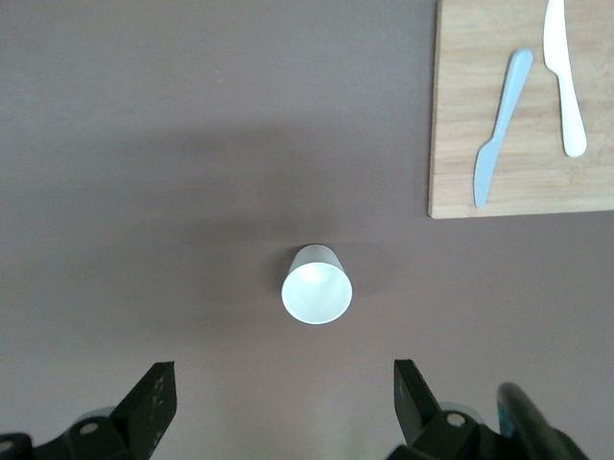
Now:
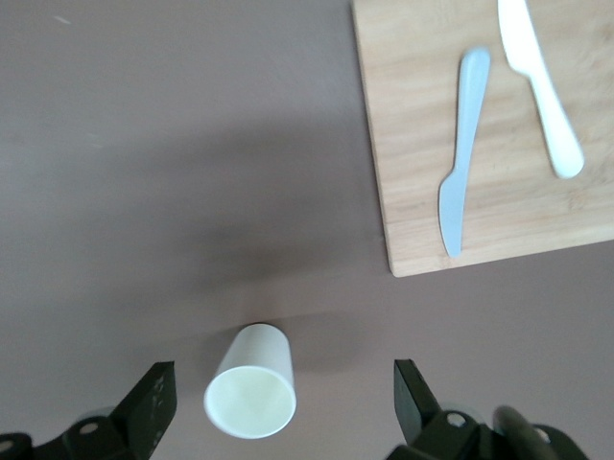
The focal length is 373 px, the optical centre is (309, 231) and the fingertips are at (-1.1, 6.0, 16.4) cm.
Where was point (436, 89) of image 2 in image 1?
[490, 75]
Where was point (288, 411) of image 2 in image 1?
[344, 303]
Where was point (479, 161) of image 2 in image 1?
[511, 135]
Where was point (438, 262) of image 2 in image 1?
[467, 210]
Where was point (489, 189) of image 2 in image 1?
[514, 158]
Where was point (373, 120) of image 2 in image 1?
[439, 91]
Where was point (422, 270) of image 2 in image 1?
[454, 215]
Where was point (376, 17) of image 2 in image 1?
[456, 13]
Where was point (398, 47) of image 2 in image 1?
[468, 39]
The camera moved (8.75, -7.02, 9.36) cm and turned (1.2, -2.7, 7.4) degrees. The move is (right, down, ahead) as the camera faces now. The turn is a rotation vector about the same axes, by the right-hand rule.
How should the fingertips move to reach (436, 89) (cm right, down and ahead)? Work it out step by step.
In image 1: (490, 75)
Lens distortion: small
With the camera's turn undone = (490, 75) rotated by (-1.2, 2.7, -7.4) degrees = (489, 57)
Disparity in x = 489 − 436 = 53 px
Pixels from centre = 489 − 309 = 180 px
Depth = (focal length × move right − pixels from centre × move ahead) ÷ disparity = (373 × 8.75 − 180 × 9.36) ÷ 53 = (3263.75 − 1684.8) ÷ 53 = 1578.95 ÷ 53 = 29.8 cm
Right of the camera ≈ 10.3 cm
Down from the camera ≈ -11.5 cm
From the fingertips = (right, down, depth) − fingertips = (10.3, -11.5, 29.8) − (-1.1, 6.0, 16.4) = (11.4, -17.5, 13.4) cm
Between the fingers? no
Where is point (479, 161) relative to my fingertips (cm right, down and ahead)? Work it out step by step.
In image 1: (511, 135)
Lens distortion: small
With the camera's turn undone = (511, 135) rotated by (-1.2, 2.7, -7.4) degrees = (519, 114)
Disparity in y = 114 − 161 = -47 px
Pixels from centre = 114 − 231 = -117 px
Depth = (focal length × move down − pixels from centre × move ahead) ÷ disparity = (373 × (-7.02) − (-117) × 9.36) ÷ (-47) = (-2618.46 − (-1095.12)) ÷ (-47) = -1523.34 ÷ (-47) = 32.4 cm
Right of the camera ≈ 14.9 cm
Down from the camera ≈ -6.1 cm
From the fingertips = (right, down, depth) − fingertips = (14.9, -6.1, 32.4) − (-1.1, 6.0, 16.4) = (16.0, -12.1, 16.0) cm
Between the fingers? no
